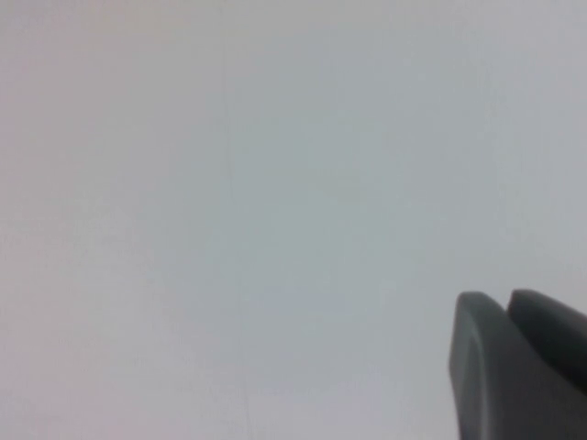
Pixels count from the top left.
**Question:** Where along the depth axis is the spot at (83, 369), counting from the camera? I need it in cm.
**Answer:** The camera is 45.5 centimeters from the spot at (83, 369).

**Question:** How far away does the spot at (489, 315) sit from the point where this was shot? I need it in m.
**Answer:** 0.103 meters from the camera.

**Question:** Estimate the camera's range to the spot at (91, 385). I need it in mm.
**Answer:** The depth is 453 millimeters.

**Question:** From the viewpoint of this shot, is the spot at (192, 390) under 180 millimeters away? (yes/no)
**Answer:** no

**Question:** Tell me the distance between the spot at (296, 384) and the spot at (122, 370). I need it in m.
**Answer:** My estimate is 0.142 meters.

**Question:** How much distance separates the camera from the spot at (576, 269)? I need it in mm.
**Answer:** The camera is 407 millimeters from the spot at (576, 269).

